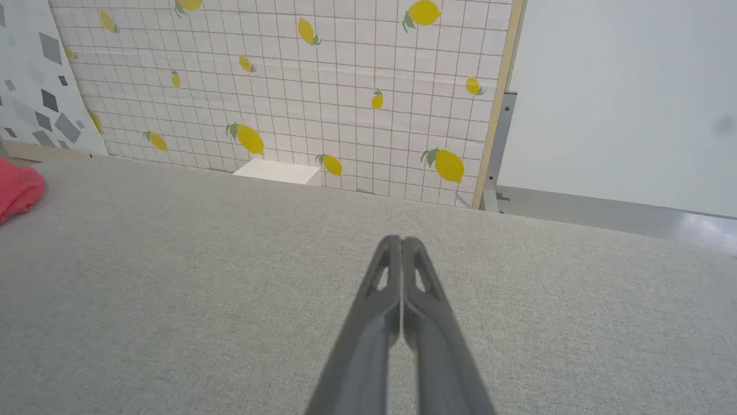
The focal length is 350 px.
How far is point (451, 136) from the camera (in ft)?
2.943

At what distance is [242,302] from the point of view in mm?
295

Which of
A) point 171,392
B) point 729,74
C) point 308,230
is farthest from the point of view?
point 729,74

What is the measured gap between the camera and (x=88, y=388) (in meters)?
0.234

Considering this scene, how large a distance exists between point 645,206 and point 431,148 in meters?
0.734

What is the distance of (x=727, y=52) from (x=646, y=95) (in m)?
0.198

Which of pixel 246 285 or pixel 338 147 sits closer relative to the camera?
pixel 246 285

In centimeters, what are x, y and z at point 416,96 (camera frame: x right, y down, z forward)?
(12.4, -28.0, 86.7)

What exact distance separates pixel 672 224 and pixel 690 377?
1090 millimetres

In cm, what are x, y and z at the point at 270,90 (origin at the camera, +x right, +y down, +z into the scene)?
(-26.7, -32.0, 96.5)

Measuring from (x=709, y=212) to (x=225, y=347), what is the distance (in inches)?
54.52

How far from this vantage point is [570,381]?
9.29 inches

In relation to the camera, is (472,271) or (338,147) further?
(338,147)

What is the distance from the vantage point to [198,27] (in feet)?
3.031

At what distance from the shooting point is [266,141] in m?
1.055

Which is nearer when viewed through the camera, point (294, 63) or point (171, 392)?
point (171, 392)

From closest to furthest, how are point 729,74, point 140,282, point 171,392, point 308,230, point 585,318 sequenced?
1. point 171,392
2. point 585,318
3. point 140,282
4. point 308,230
5. point 729,74

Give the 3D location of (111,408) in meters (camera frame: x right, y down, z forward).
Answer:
(-0.166, 0.130, 0.224)

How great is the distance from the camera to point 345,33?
837 millimetres

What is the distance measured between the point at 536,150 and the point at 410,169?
410mm

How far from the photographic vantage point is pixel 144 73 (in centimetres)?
104.1

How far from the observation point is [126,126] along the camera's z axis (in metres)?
1.168

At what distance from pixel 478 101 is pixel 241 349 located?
773 millimetres
